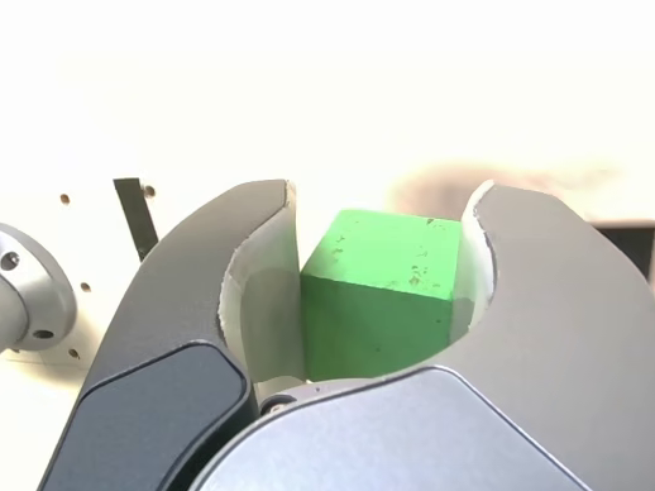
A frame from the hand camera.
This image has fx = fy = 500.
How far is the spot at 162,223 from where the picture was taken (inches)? 11.7 in
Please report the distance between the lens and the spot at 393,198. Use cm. 25.8 cm
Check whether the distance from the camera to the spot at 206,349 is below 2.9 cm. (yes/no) no
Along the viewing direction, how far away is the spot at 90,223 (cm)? 30.9 cm
